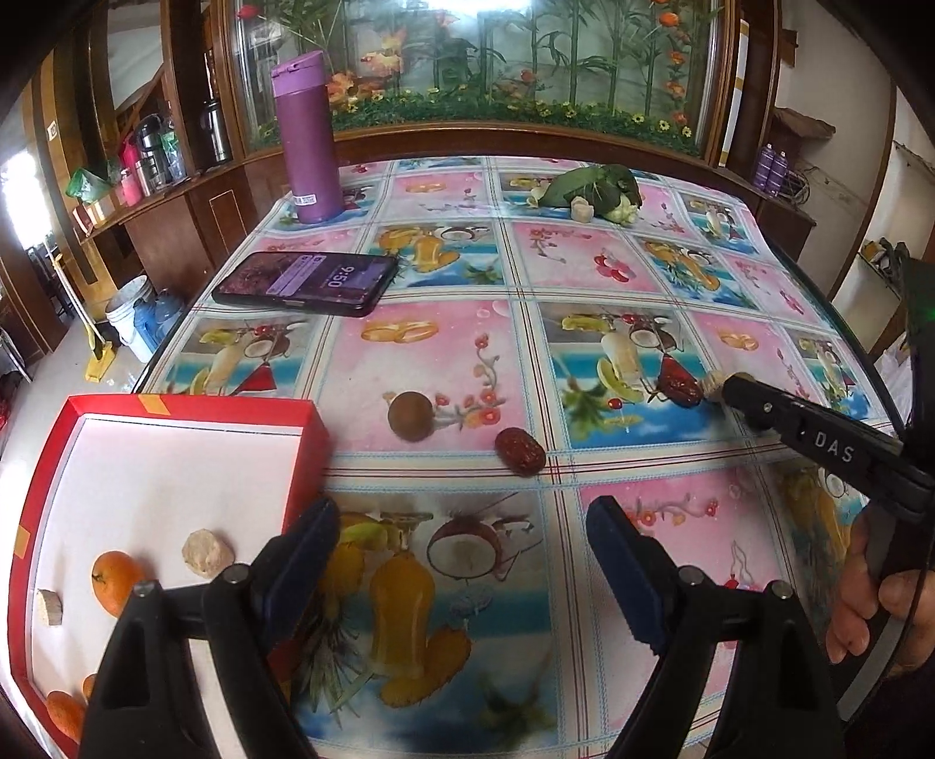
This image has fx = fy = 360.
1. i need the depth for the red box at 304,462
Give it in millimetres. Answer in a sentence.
Relative to the camera, the red box at 304,462 sits at a depth of 143 millimetres.
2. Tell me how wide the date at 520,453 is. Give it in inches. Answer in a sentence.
In reality, the date at 520,453 is 0.7 inches wide.
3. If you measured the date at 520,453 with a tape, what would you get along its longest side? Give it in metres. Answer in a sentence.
From one end to the other, the date at 520,453 is roughly 0.028 metres.
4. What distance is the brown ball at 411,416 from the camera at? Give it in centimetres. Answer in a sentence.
Looking through the camera, the brown ball at 411,416 is about 18.0 centimetres away.
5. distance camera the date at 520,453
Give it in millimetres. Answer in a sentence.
The date at 520,453 appears at a camera distance of 170 millimetres.
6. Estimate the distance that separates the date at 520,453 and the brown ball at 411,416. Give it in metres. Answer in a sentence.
The Euclidean distance from the date at 520,453 to the brown ball at 411,416 measures 0.058 metres.
